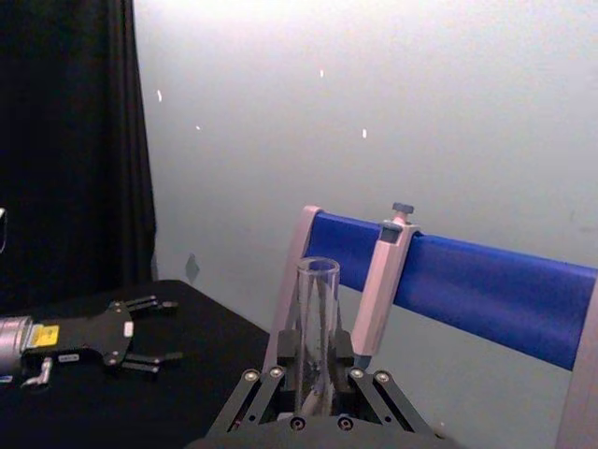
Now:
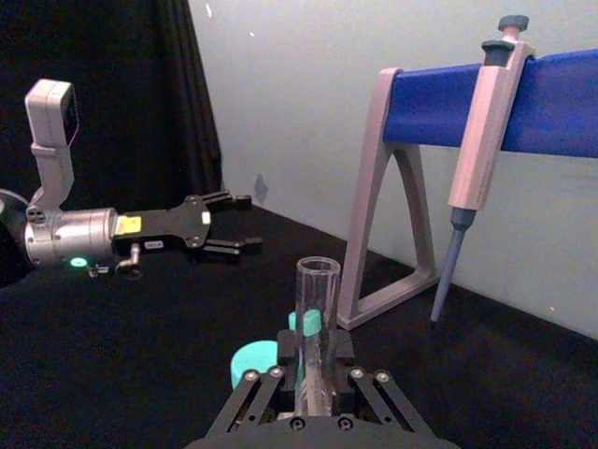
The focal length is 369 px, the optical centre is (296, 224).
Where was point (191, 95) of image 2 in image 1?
[131, 168]
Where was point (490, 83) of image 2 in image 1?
[384, 254]
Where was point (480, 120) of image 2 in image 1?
[376, 282]
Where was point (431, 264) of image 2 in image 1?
hidden
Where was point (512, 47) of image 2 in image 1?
[400, 229]
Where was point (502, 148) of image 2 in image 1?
[394, 302]
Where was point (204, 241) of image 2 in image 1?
[122, 358]
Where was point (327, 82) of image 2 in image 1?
[263, 187]
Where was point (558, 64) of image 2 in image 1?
[435, 244]
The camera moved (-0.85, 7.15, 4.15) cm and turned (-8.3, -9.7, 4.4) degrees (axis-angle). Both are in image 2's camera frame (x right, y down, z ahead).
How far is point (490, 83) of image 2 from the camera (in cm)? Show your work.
In image 1: (384, 254)
Lens distortion: small
With the camera's turn undone = (384, 254) rotated by (8.3, 9.7, -4.4) degrees = (454, 191)
Parallax in y = 191 − 83 = 108 px
Pixels from centre = 191 − 224 = -33 px
Depth = (focal length × move down − pixels from centre × move ahead) ÷ parallax = (369 × 7.15 − (-33) × 4.15) ÷ 108 = (2638.35 − (-136.95)) ÷ 108 = 2775.3 ÷ 108 = 25.7 cm
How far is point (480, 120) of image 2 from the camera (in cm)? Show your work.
In image 1: (376, 282)
Lens distortion: small
With the camera's turn undone = (376, 282) rotated by (8.3, 9.7, -4.4) degrees = (446, 221)
Parallax in y = 221 − 120 = 101 px
Pixels from centre = 221 − 224 = -3 px
Depth = (focal length × move down − pixels from centre × move ahead) ÷ parallax = (369 × 7.15 − (-3) × 4.15) ÷ 101 = (2638.35 − (-12.45)) ÷ 101 = 2650.8 ÷ 101 = 26.2 cm
